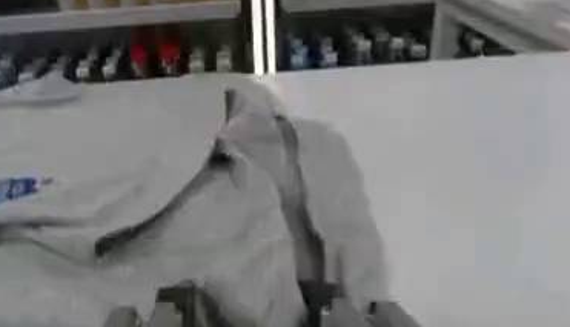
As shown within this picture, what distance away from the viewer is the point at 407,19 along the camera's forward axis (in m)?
1.396

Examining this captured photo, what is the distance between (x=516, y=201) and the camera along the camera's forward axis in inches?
11.86

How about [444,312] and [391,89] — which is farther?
[391,89]

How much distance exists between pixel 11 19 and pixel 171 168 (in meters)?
1.041

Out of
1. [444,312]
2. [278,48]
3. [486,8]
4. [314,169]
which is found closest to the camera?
[444,312]

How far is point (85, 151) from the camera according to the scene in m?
0.367

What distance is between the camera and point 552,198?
0.993ft

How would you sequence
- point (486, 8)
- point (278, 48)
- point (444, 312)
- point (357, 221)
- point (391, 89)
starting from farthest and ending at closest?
point (278, 48), point (486, 8), point (391, 89), point (357, 221), point (444, 312)

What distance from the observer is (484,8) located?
0.814 metres

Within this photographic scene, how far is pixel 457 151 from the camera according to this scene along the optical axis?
357mm

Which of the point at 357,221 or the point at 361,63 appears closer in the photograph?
the point at 357,221

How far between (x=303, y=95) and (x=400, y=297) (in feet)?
0.841

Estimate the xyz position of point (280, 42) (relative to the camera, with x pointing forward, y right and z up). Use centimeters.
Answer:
(116.3, -1.3, 27.1)

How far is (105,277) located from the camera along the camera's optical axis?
0.239 meters

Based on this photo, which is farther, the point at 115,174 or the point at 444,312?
the point at 115,174

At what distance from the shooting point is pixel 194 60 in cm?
127.1

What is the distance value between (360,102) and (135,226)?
236 millimetres

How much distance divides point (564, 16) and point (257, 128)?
52.6 cm

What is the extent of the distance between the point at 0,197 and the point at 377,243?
0.745ft

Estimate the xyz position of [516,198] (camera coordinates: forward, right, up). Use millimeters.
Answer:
(303, 131, -21)

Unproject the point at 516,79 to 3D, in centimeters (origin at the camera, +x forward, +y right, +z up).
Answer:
(48.2, 20.7, 7.5)

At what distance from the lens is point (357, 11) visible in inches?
54.61
